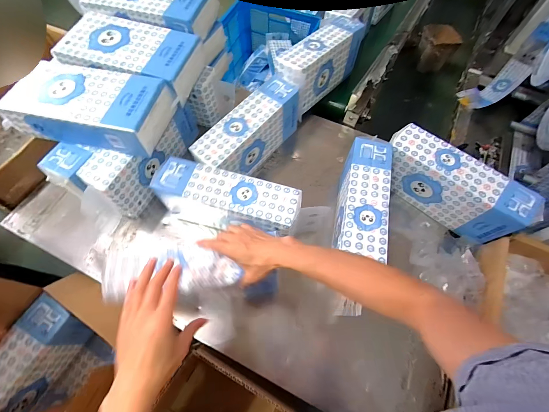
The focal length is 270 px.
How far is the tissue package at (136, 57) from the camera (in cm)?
70.6
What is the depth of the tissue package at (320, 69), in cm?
86.8
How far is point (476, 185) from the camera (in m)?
0.643
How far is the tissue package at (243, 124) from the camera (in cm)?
76.0
